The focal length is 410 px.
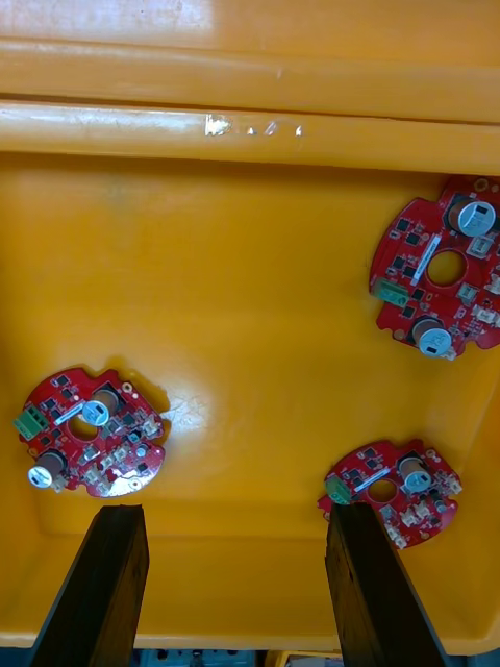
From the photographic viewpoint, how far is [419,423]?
0.857 feet

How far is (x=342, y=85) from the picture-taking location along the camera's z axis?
12.6 cm

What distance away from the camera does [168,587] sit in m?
0.280

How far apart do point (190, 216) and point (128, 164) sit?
0.037 metres

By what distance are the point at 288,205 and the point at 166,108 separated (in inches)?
3.50

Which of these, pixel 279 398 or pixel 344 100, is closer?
pixel 344 100

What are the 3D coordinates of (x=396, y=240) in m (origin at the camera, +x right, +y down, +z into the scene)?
(0.080, -0.042, 0.208)

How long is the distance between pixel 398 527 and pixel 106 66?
31.4cm

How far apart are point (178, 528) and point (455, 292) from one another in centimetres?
24.7

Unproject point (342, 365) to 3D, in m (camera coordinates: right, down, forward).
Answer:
(0.060, 0.025, 0.242)

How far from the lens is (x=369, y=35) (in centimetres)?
17.3

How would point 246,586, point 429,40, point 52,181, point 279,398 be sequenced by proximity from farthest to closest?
point 246,586 > point 279,398 > point 52,181 > point 429,40

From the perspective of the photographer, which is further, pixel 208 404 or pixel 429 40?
pixel 208 404

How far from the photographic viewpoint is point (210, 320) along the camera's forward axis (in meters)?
0.229

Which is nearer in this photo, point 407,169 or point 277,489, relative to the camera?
point 407,169

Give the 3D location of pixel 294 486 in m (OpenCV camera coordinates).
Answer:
(0.038, 0.113, 0.284)

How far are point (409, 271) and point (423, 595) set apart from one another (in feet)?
0.758

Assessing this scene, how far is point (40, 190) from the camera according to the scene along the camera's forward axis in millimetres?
199

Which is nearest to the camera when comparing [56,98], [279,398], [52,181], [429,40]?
[56,98]

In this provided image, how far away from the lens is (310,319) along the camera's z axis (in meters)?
0.230

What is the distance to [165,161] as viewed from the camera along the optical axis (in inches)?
7.62

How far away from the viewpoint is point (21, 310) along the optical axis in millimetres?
226

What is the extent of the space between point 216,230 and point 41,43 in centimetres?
10.6
